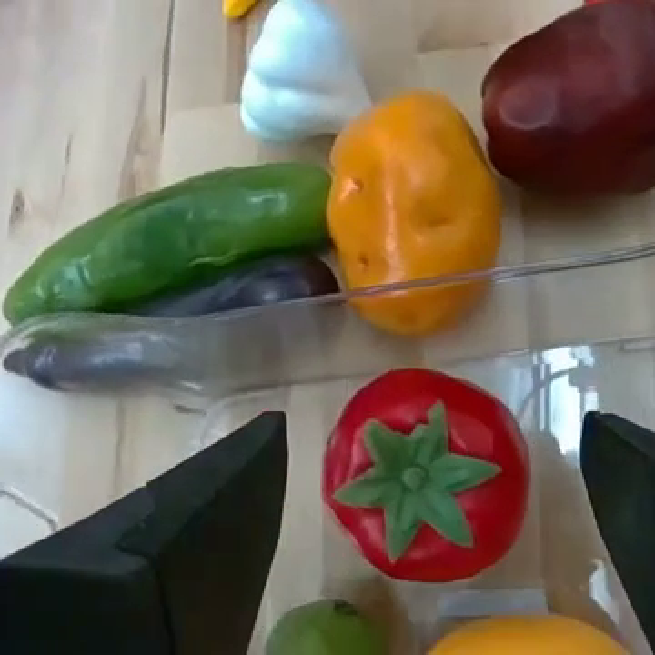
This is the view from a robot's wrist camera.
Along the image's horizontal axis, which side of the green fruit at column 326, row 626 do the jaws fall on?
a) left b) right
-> b
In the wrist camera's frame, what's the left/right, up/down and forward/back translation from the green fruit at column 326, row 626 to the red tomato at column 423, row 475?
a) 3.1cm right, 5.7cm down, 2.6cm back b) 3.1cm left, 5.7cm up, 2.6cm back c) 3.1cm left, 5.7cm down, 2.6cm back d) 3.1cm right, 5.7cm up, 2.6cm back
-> d
